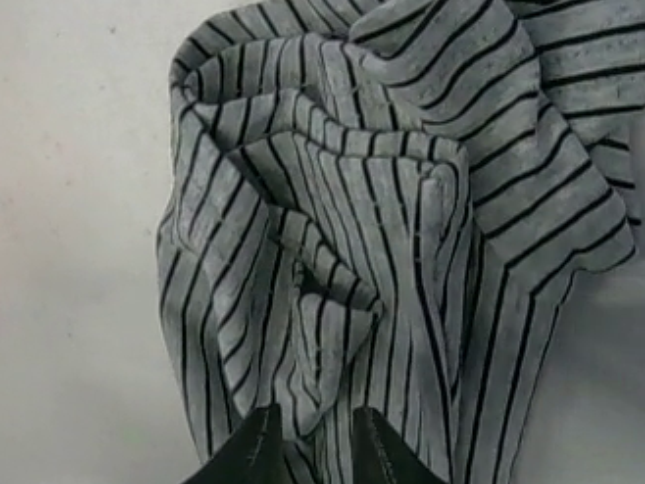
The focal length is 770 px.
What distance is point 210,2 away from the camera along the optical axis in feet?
0.63

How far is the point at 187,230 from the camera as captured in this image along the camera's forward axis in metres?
0.18

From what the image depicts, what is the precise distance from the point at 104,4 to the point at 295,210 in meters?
0.09

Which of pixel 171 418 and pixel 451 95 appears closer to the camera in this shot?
pixel 451 95

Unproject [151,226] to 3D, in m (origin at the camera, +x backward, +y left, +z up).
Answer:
(-0.245, 0.054, 0.005)

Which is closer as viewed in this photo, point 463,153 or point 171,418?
point 463,153

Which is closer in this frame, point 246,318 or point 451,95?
point 451,95

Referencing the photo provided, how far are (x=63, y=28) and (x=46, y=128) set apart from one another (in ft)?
0.14

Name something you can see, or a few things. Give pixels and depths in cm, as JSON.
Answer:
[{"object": "striped underwear", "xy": [367, 193], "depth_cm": 15.0}]

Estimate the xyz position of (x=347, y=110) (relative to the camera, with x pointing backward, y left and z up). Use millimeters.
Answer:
(-149, -5, 25)

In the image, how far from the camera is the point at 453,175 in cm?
13.5

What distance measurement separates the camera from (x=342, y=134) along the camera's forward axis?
0.498ft

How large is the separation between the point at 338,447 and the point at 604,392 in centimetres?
6.9

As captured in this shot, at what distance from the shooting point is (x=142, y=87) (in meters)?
0.22

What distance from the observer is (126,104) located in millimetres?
230

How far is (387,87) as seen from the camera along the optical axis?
134mm

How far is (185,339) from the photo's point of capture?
0.645ft
